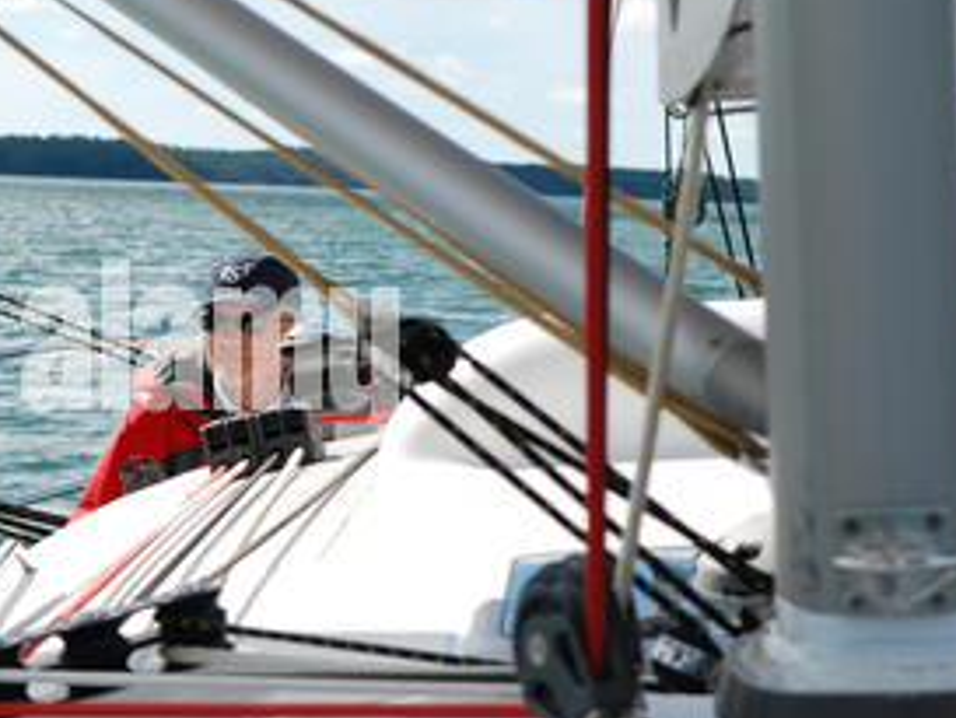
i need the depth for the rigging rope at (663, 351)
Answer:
3.21 m.
